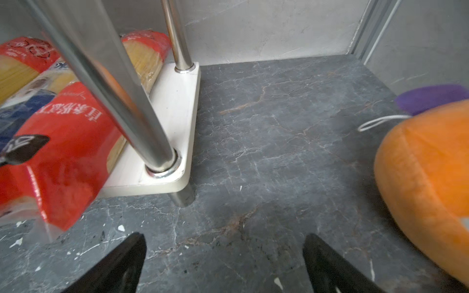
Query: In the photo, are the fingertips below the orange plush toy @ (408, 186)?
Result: Yes.
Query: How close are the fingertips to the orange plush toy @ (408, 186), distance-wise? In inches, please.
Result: About 5.1 inches.
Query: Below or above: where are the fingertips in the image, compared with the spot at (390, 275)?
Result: Above.
